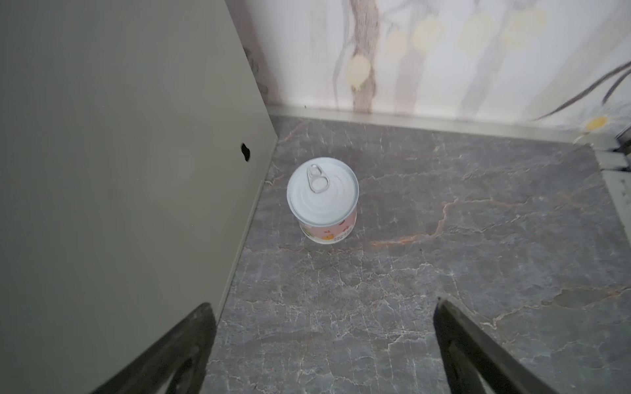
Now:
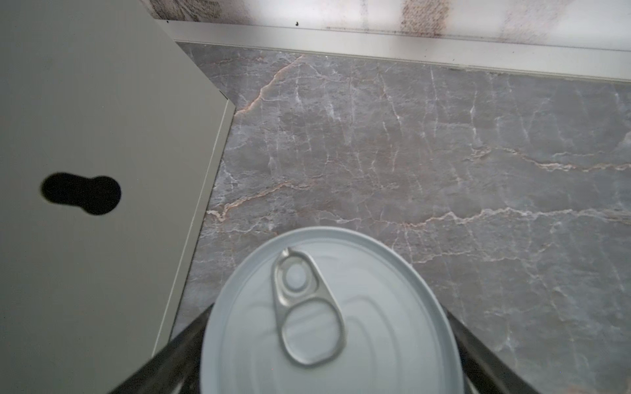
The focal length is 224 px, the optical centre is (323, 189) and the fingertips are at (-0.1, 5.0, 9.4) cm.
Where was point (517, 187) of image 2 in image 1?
[397, 166]
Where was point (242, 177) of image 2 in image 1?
[281, 167]
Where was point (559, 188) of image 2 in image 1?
[412, 165]
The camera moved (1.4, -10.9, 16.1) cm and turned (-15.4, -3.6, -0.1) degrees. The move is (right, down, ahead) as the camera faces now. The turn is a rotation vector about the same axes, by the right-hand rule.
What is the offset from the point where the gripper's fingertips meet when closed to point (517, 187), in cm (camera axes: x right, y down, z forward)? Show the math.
Same point in image 1: (397, 166)
Lens distortion: small
Without the rotation = (397, 166) rotated by (15.4, 3.6, 0.1) degrees = (419, 101)
Parallax in x = 419 - 517 = -98 px
Pixels from centre = 419 - 323 = 96 px
Depth = (focal length · move right - pixels from centre · move ahead) / parallax = (224 · 1.4 - 96 · 16.1) / (-98) = (313.6 - 1545.6) / (-98) = -1232 / (-98) = 12.6 cm
Right of the camera = (x - centre x) · depth / focal length = (517 - 323) · 12.6 / 224 = 10.9 cm
Down from the camera = (y - centre y) · depth / focal length = (187 - 189) · 12.6 / 224 = -0.1 cm
Offset = (right, down, depth) - fingertips = (10.9, -0.1, 12.6) - (-0.1, 5.0, 9.4) = (11.0, -5.1, 3.2) cm
If I closed now, would that point be between the fingertips? no
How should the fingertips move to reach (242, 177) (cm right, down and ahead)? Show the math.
Same point in image 1: (281, 167)
Lens distortion: small
Without the rotation = (281, 167) rotated by (15.4, 3.6, 0.1) degrees = (293, 103)
Parallax in y = 103 - 177 = -74 px
Pixels from centre = 103 - 189 = -86 px
Depth = (focal length · move down - pixels from centre · move ahead) / parallax = (224 · (-10.9) - (-86) · 16.1) / (-74) = (-2441.6 - (-1384.6)) / (-74) = -1057 / (-74) = 14.3 cm
Right of the camera = (x - centre x) · depth / focal length = (242 - 323) · 14.3 / 224 = -5.2 cm
Down from the camera = (y - centre y) · depth / focal length = (177 - 189) · 14.3 / 224 = -0.8 cm
Offset = (right, down, depth) - fingertips = (-5.2, -0.8, 14.3) - (-0.1, 5.0, 9.4) = (-5.1, -5.8, 4.9) cm
If I closed now, would that point be between the fingertips? no
